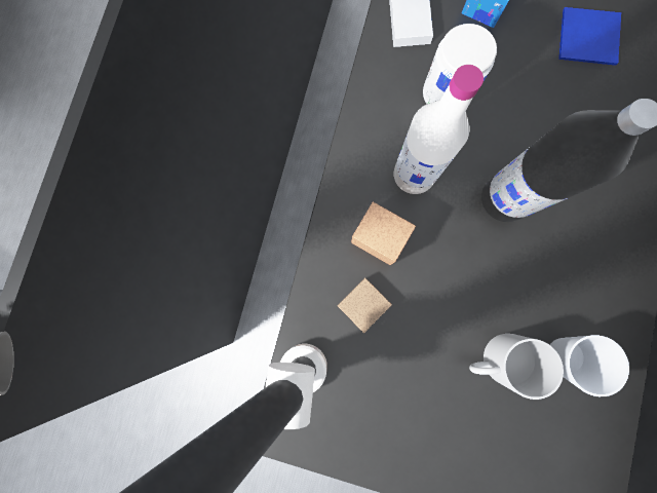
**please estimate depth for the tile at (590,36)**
Depth: 686 mm.

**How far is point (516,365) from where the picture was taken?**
About 621 mm from the camera.

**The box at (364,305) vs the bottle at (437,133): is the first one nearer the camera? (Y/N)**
N

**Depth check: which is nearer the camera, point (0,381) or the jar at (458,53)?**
Point (0,381) sits closer.

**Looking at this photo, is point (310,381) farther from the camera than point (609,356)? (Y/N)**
N

